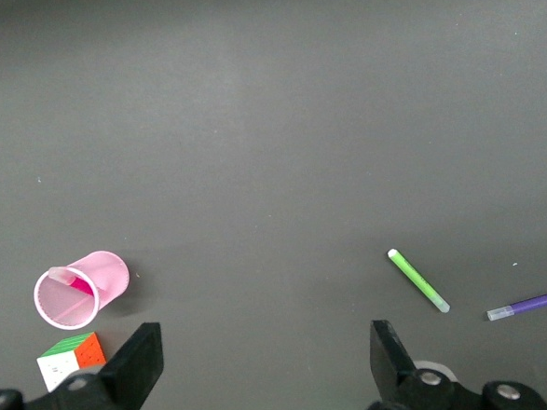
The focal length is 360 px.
Q: Along the gripper's pointing direction, how far is the fingertip plane from the green marker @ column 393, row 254? No need to be exact.
A: Roughly 38 centimetres.
Q: sideways offset the green marker vs gripper
No need to be exact.
A: For the green marker: 17 centimetres right.
